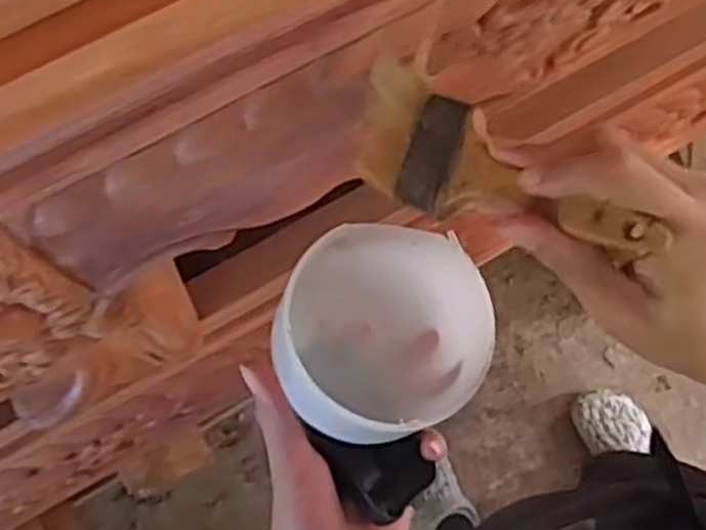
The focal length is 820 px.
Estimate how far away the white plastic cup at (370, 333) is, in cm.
48.4
